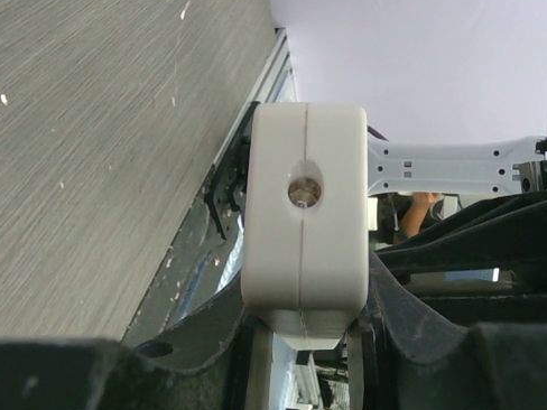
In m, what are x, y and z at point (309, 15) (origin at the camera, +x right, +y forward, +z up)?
(0.060, 0.763, 0.304)

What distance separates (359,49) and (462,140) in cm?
25.9

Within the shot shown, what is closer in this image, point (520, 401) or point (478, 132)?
point (520, 401)

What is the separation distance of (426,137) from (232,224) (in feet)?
1.56

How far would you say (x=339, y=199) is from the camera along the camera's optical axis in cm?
7.5

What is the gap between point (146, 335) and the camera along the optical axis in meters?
0.08

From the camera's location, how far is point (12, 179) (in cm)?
27.4

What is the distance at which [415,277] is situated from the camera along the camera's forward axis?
0.18 meters

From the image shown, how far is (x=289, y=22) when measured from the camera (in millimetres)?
780

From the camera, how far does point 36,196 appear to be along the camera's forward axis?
29.0cm

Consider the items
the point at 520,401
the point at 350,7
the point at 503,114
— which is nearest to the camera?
the point at 520,401

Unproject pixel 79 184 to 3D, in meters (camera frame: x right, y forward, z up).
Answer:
(-0.123, 0.324, 0.014)

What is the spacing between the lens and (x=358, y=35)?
768mm

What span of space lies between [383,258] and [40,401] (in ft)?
0.50

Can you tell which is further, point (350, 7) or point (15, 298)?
point (350, 7)

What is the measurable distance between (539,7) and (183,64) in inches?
21.74

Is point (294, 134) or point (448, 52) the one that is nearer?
point (294, 134)

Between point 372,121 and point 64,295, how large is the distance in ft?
2.21

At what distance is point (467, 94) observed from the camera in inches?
31.29

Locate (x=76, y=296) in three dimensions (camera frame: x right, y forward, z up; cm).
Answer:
(-12.4, 32.6, -5.8)

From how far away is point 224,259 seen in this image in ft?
1.84

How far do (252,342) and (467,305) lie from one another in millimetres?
96

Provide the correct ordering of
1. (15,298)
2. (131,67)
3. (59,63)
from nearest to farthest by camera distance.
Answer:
(15,298), (59,63), (131,67)
